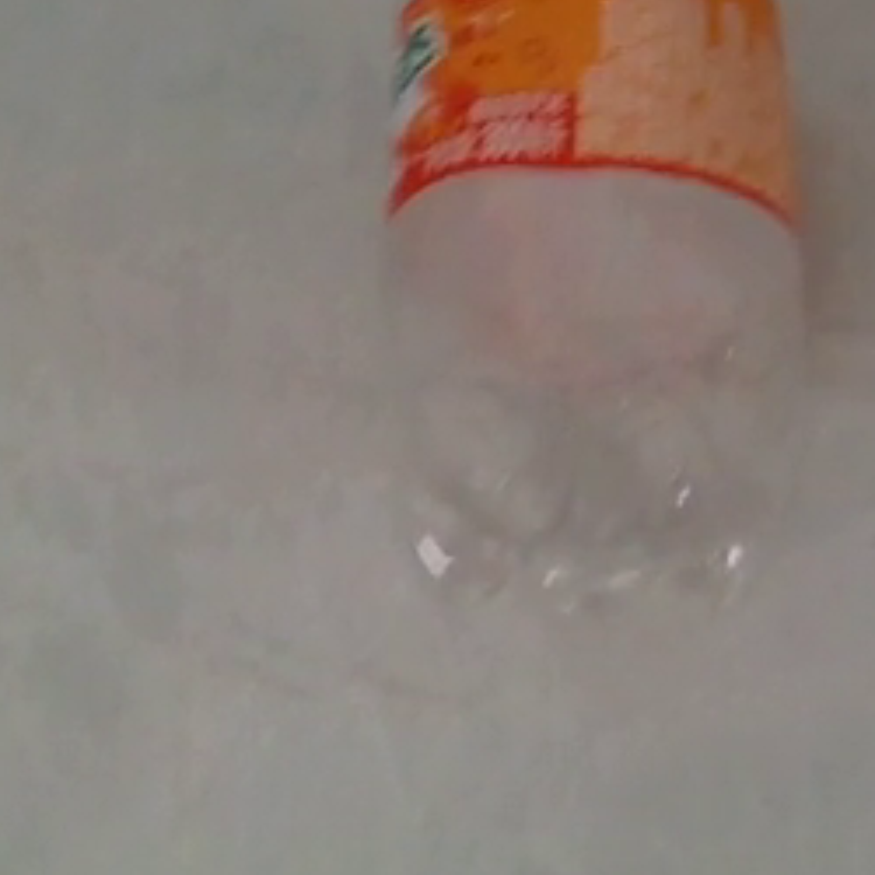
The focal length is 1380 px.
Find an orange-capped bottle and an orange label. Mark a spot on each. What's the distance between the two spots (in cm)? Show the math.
Orange-capped bottle: at (593, 197), depth ≈ 17.3 cm
Orange label: at (603, 43), depth ≈ 17.8 cm
Difference in the image plane ≈ 2.1 cm
Depth difference = 17.8 - 17.3 = 0.5 cm
Straight-line distance = √(difference in the image plane² + depth difference²) = √(2.1² + 0.5²) = 2.2 cm
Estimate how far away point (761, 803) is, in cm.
19.6
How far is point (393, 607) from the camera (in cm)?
22.9
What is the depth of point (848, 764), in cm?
19.3
